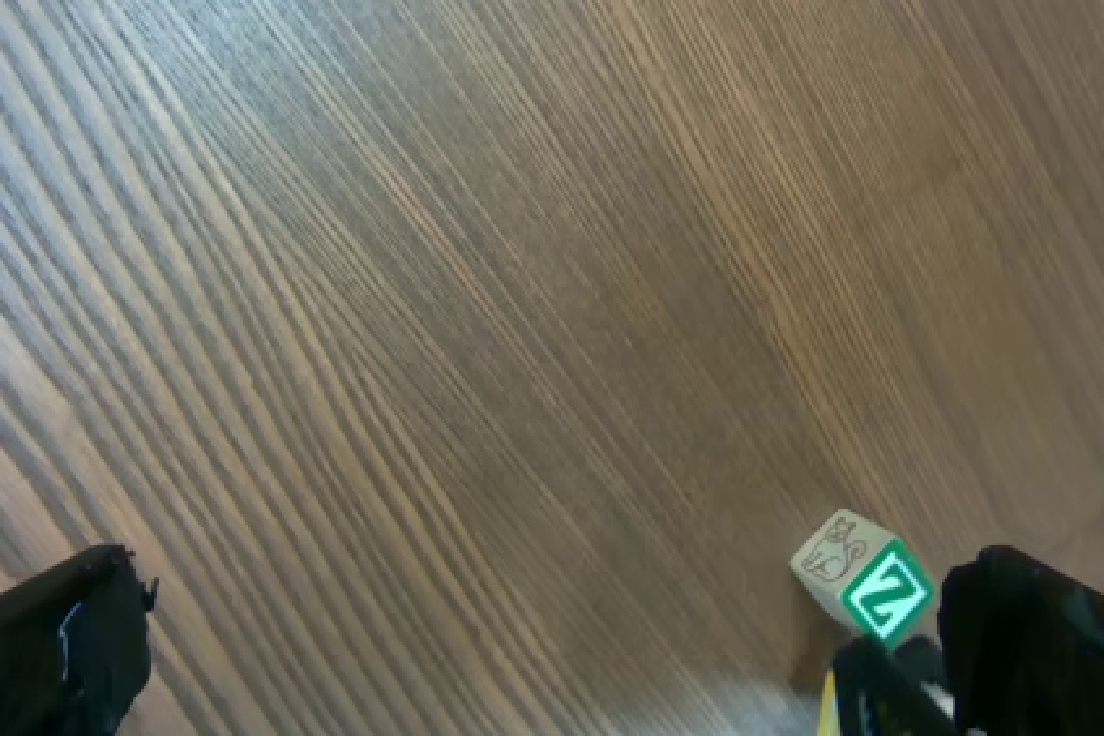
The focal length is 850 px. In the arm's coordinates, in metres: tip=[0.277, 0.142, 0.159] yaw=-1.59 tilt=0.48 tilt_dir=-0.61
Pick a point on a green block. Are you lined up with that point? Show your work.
Green block: pixel (891, 591)
Where the gripper would land: (401, 365)
Offset right in the image ≈ 0.161 m
Offset up in the image ≈ -0.078 m
Image right, in the arm's axes = (cos(yaw), sin(yaw)) = (cos(-1.59), sin(-1.59)) = (-0.019, -1.000)
Image up, in the arm's axes = (-sin(yaw), cos(yaw)) = (1.000, -0.019)
Move = offset right × image right + offset up × image up = 0.161 × (-0.019, -1.000) + (-0.078) × (1.000, -0.019) = (-0.081, -0.160) m
Goal = tip + move = (0.277, 0.142) + (-0.081, -0.160) = (0.196, -0.018) m
Distance to move = √((-0.081)² + (-0.160)²) = 0.179 m
Lined up (within 0.02 m)? 0.179 ≥ 0.02, so no
